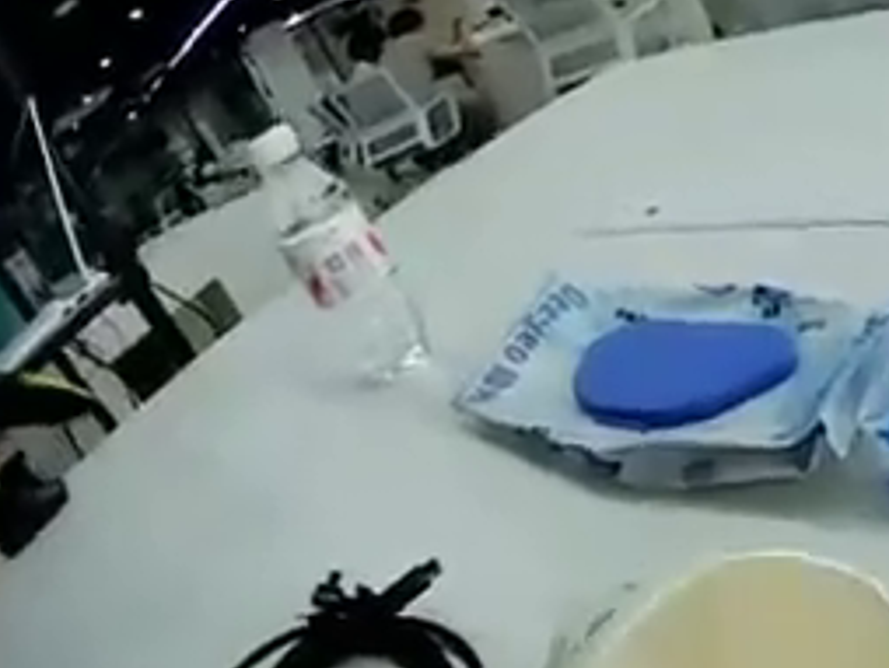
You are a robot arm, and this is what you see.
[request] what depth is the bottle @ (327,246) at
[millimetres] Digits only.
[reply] 452
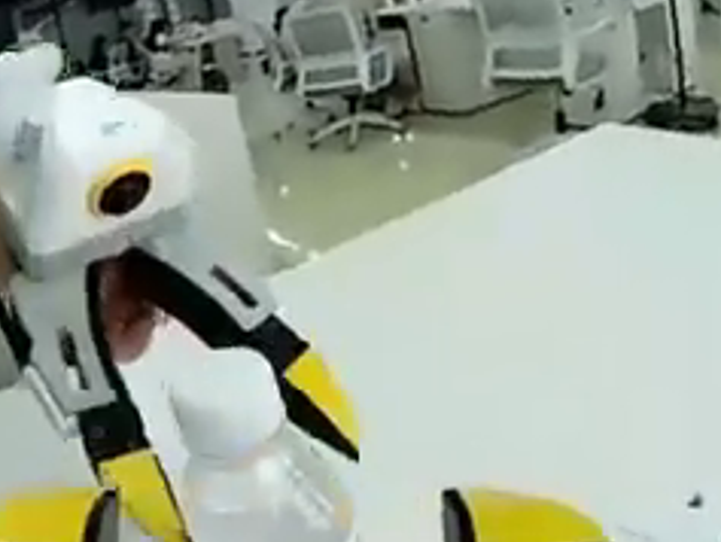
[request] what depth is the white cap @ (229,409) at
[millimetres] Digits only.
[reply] 189
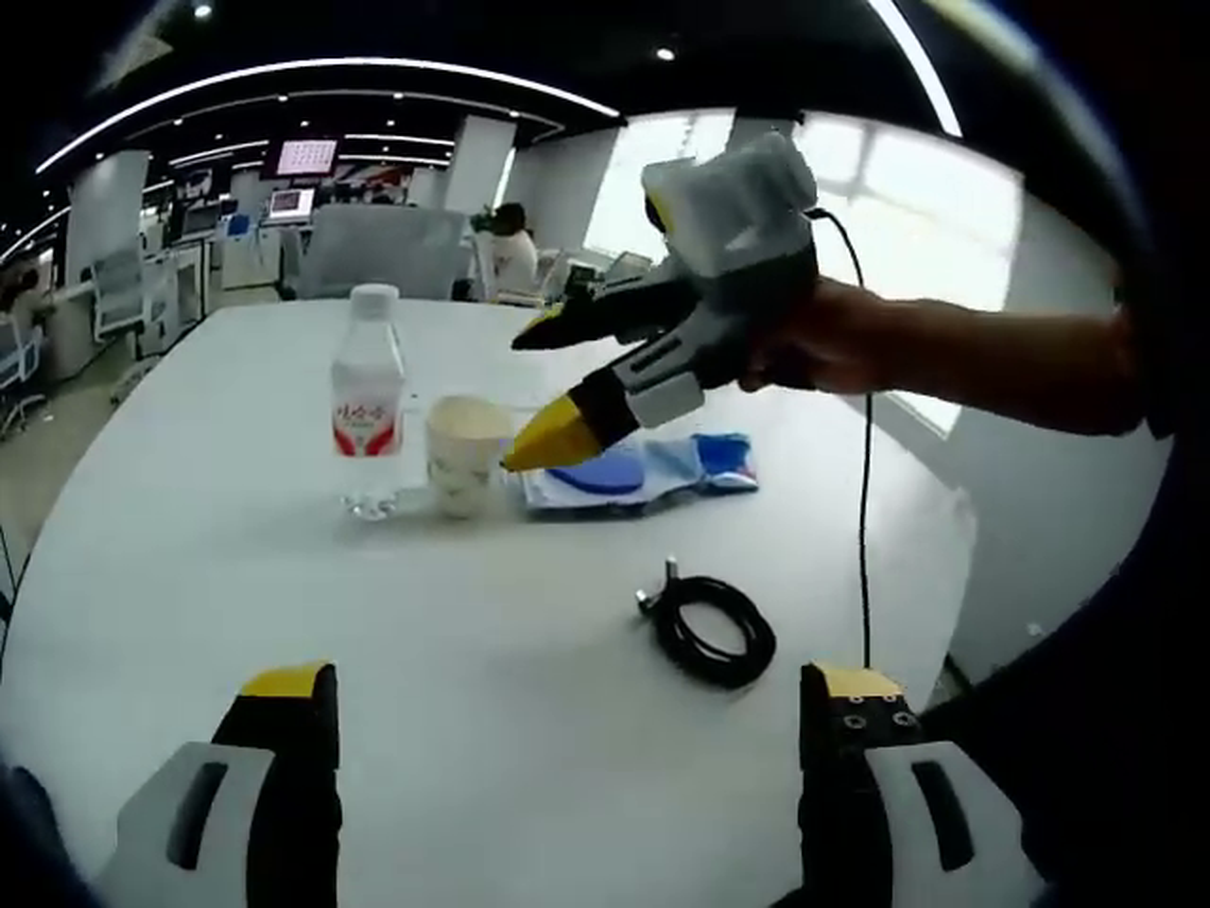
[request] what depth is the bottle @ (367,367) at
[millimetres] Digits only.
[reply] 234
